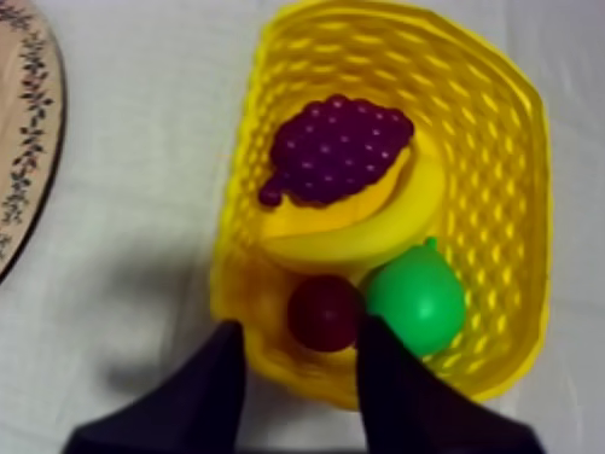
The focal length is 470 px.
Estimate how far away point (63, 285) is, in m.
0.270
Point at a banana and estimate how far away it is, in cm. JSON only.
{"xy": [350, 249], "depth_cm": 28.8}
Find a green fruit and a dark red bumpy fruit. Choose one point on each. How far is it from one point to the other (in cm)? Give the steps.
Green fruit: at (414, 292), depth ≈ 26.9 cm
Dark red bumpy fruit: at (338, 144), depth ≈ 28.1 cm
Offset across the image ≈ 9.9 cm
Depth offset = 28.1 − 26.9 = 1.2 cm
Total distance = √(offset across the image² + depth offset²) = √(9.9² + 1.2²) = 10.0 cm
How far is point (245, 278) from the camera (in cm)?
25.2
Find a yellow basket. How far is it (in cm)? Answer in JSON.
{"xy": [376, 51], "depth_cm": 28.8}
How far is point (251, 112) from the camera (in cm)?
21.2
